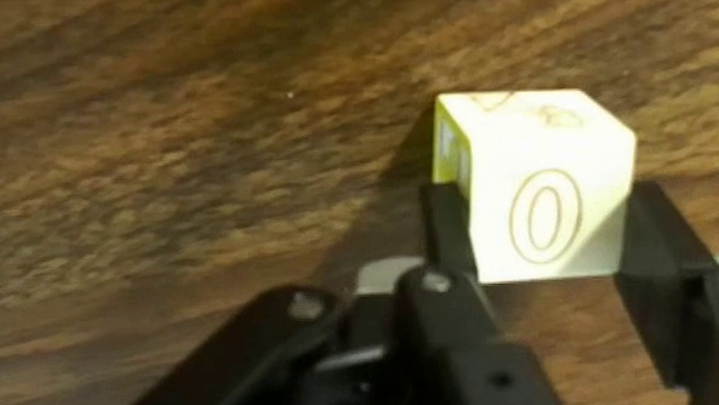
- the surface at (10, 224)–the block at (548, 177) distance: 10.5 cm
- the surface at (20, 294) depth value: 18.6 cm
- depth to the block at (548, 177): 15.6 cm
